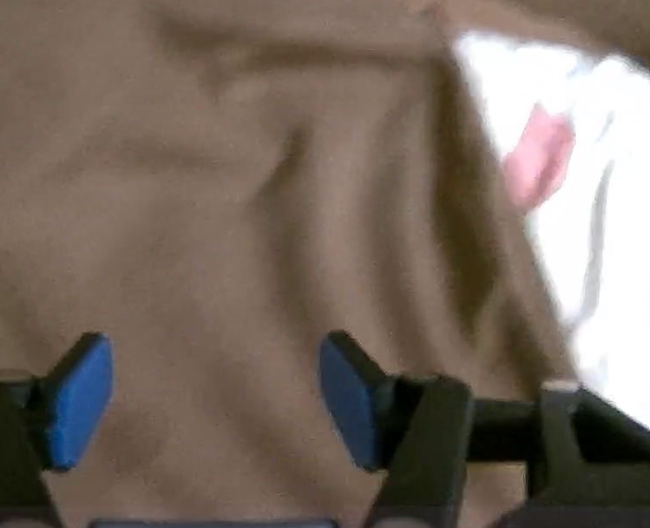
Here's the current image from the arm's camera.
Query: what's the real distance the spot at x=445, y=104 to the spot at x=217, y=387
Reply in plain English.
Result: It's about 17.4 cm.
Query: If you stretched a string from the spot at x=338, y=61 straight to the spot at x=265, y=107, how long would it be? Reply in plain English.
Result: approx 4.6 cm
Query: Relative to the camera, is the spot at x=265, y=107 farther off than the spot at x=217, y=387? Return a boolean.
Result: true
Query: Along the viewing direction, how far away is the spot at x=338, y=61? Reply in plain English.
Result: It's 29.5 cm away.
